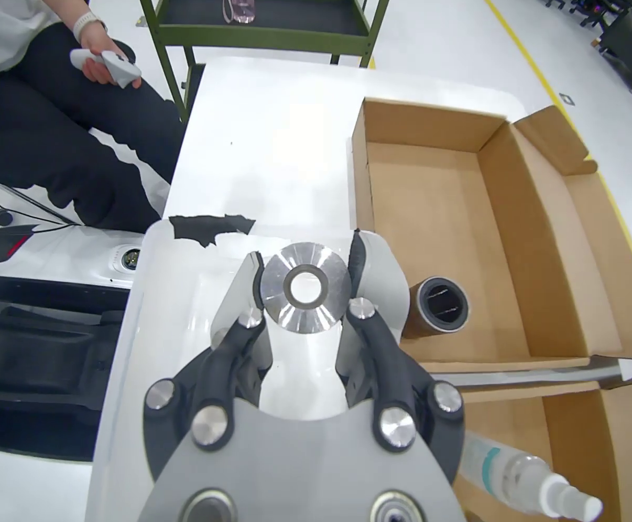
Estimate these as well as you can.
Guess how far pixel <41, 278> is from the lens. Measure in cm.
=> Approx. 46.3cm
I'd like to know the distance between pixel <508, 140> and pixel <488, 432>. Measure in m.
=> Approx. 0.359m
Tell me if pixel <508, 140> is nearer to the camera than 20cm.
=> Nope
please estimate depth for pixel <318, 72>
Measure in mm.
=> Approx. 415mm
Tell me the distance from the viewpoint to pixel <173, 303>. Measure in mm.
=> Approx. 261mm
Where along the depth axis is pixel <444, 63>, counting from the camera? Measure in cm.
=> Approx. 145.5cm
